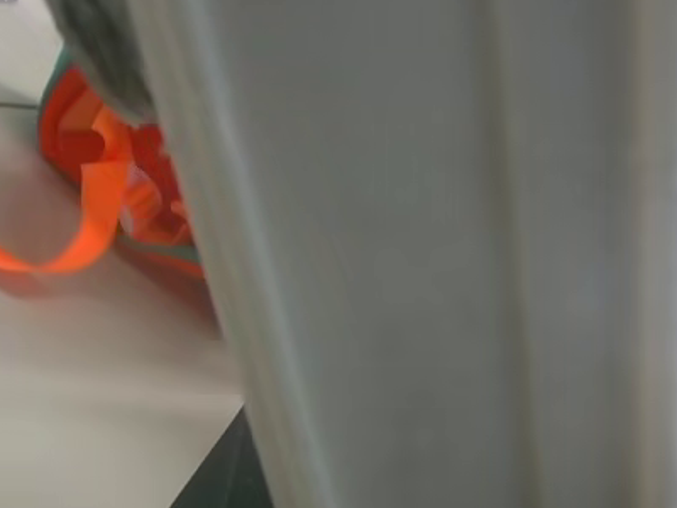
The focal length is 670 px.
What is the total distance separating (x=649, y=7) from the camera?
5.2cm

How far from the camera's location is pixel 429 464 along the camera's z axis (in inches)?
2.24

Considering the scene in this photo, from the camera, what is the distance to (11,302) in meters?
0.309

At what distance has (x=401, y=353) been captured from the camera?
0.186 feet

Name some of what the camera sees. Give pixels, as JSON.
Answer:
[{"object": "white box", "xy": [496, 331]}]
